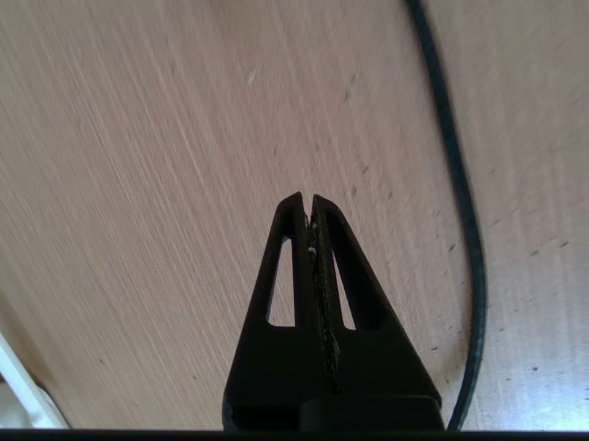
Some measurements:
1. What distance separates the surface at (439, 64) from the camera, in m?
0.148 m.
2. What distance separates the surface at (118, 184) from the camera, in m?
0.208 m.
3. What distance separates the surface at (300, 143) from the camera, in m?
0.174 m.
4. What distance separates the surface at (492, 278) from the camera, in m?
0.179 m.
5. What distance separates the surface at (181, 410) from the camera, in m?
0.271 m.
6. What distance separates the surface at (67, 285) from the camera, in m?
0.249 m.
